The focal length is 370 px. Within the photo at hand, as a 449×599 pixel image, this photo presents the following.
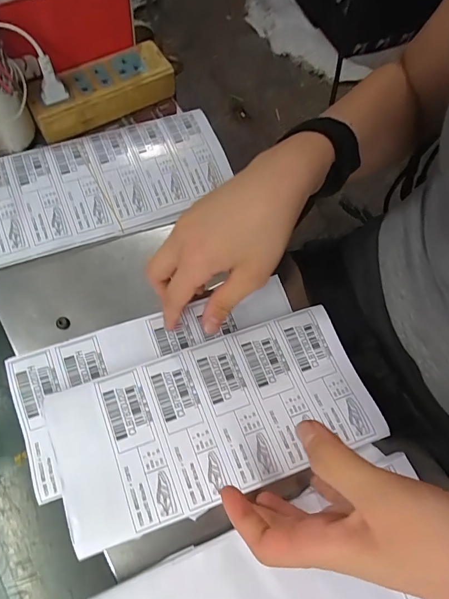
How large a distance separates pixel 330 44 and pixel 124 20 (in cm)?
145.5

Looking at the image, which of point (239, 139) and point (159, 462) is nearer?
point (159, 462)

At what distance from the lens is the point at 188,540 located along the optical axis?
0.918 ft

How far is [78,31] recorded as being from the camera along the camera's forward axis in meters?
0.401

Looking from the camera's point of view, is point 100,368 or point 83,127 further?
point 83,127

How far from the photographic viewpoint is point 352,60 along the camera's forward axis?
1567 mm

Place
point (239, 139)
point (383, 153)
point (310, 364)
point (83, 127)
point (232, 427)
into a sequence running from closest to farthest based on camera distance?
point (232, 427), point (310, 364), point (383, 153), point (83, 127), point (239, 139)

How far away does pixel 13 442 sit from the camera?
0.299 meters

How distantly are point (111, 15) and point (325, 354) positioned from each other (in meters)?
0.396

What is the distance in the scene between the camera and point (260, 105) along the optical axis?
4.840ft

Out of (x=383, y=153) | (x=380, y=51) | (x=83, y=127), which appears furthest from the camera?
(x=380, y=51)

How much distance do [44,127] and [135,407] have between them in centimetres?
29.6

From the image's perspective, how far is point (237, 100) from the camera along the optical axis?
4.766 feet

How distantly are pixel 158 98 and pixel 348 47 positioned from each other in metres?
1.453

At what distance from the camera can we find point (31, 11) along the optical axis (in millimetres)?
363

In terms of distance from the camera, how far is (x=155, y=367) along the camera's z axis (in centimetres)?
30.0

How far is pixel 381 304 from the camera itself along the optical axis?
317mm

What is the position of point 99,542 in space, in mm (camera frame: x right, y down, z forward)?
(-87, 171, 238)

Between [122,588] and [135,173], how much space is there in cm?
35.5

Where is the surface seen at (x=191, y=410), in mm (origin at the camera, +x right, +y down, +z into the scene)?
(-27, 90, 288)

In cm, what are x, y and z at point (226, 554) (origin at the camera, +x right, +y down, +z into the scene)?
(0.2, 17.6, 24.1)

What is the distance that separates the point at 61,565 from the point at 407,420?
0.989ft

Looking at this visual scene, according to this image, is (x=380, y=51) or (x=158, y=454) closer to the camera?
(x=158, y=454)
